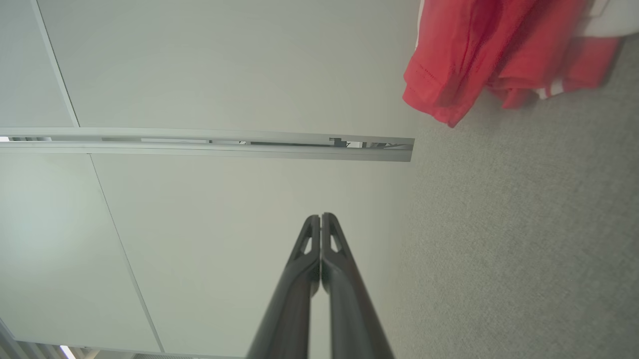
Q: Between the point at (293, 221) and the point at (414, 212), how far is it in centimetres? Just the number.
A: 49.2
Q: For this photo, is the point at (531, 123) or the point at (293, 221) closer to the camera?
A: point at (531, 123)
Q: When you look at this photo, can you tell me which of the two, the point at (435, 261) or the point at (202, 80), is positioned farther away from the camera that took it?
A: point at (202, 80)
